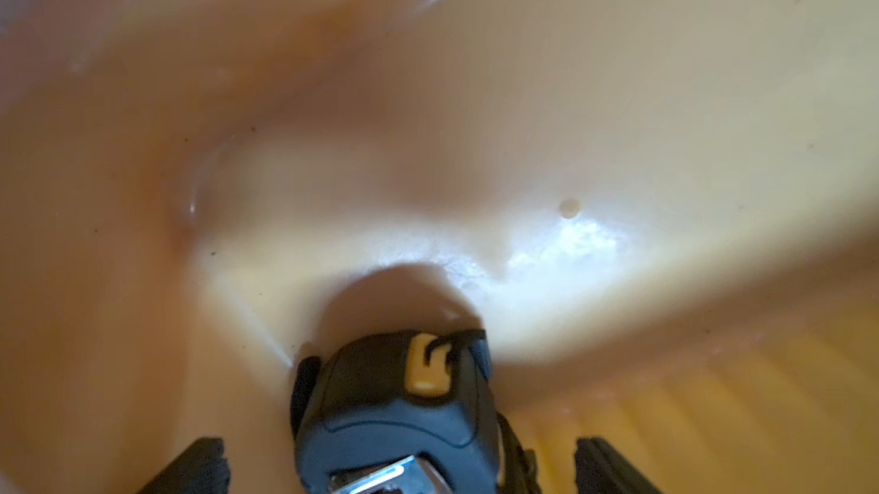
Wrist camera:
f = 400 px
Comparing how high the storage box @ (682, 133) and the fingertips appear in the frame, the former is higher.
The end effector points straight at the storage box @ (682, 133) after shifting 0.08 m to the right and 0.06 m up.
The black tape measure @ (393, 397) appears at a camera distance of 0.11 m.
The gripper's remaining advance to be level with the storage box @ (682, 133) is 0.04 m.
